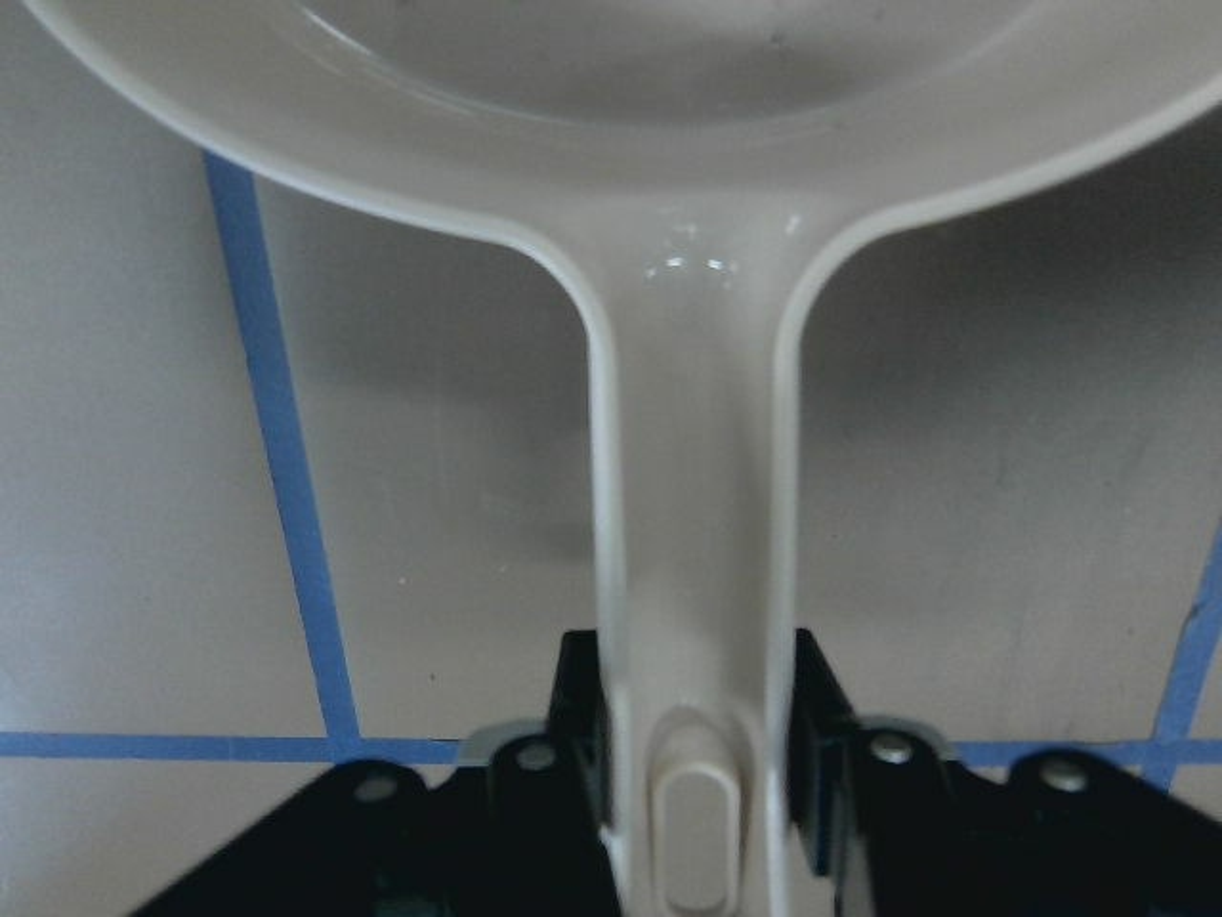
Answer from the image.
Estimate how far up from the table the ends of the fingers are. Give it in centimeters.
6.9 cm
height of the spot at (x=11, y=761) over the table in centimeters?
0.0 cm
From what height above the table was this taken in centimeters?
19.5 cm
